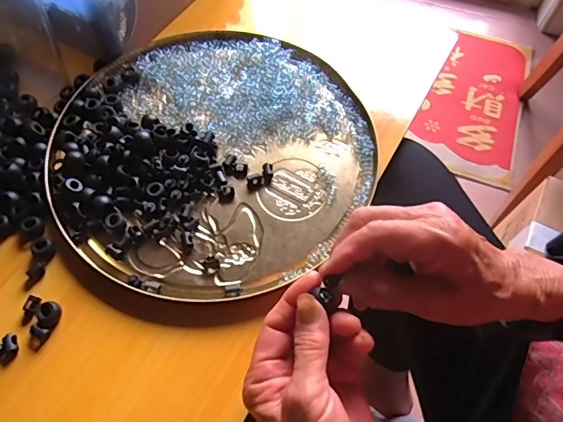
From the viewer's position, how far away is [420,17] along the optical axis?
1.403m

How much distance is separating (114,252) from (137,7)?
257mm

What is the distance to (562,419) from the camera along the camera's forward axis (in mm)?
362

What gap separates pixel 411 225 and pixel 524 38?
1.307m

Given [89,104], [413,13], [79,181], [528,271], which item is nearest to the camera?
[528,271]

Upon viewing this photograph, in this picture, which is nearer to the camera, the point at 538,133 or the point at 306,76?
the point at 306,76

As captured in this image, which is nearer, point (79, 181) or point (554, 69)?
point (79, 181)

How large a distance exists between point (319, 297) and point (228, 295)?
94mm

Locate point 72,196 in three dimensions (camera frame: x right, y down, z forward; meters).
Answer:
(-0.176, -0.012, 0.378)

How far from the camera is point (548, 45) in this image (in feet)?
4.092

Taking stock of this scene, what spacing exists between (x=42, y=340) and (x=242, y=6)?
1.623 feet

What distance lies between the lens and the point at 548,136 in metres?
1.153

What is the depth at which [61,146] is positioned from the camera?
411 millimetres

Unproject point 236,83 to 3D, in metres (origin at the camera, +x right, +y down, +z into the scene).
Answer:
(-0.046, -0.130, 0.454)

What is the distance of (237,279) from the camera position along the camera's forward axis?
1.190ft

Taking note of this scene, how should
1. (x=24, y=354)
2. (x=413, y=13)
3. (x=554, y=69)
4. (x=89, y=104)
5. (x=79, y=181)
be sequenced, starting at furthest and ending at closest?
(x=413, y=13), (x=554, y=69), (x=89, y=104), (x=79, y=181), (x=24, y=354)

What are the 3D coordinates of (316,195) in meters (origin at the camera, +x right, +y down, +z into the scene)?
(0.032, -0.014, 0.403)

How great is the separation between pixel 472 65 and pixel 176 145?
3.493 ft

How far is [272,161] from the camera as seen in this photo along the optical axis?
42.2 cm

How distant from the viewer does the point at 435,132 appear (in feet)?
3.588

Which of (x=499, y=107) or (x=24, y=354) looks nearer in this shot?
(x=24, y=354)

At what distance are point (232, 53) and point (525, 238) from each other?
479 millimetres

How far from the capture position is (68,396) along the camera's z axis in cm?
32.5
